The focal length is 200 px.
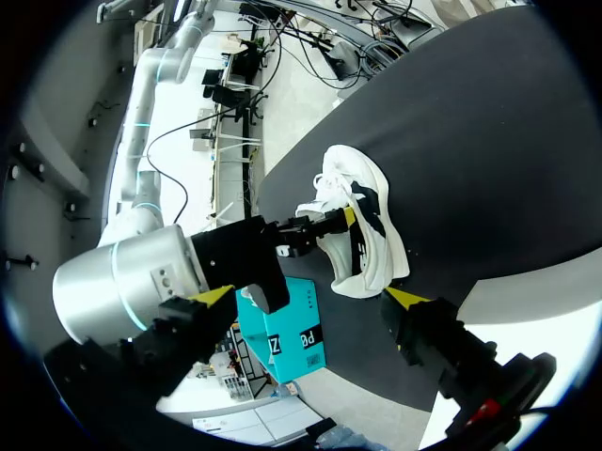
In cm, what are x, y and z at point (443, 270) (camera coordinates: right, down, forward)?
(20.5, 7.3, 23.6)

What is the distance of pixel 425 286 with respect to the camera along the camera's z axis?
26.1 centimetres

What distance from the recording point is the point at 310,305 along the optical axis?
19.76 inches

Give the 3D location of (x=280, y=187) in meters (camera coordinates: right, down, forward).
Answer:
(-0.087, -0.117, 0.684)

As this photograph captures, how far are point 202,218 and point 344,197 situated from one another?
3.186 metres

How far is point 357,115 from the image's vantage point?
369mm

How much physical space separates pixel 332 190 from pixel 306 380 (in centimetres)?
295.5

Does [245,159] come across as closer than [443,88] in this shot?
No

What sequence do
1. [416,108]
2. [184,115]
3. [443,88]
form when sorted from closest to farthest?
[443,88]
[416,108]
[184,115]

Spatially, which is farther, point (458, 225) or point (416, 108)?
point (416, 108)

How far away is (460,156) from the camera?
0.675 feet

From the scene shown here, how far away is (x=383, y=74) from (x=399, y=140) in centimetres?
15.6

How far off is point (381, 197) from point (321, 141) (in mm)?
252

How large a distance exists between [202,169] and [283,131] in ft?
5.712

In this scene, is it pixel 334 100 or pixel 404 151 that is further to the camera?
pixel 334 100

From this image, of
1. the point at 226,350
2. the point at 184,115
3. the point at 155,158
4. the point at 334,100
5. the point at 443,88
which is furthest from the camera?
the point at 184,115

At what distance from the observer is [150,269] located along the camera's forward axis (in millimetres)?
124

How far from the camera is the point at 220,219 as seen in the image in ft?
9.535

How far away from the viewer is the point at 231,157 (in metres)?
3.416

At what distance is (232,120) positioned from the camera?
3.413 meters

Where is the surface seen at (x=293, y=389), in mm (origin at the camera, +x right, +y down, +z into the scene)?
(-204, 2735, 2339)

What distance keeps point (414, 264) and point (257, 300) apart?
0.244m

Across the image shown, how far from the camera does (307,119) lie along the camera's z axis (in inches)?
74.61
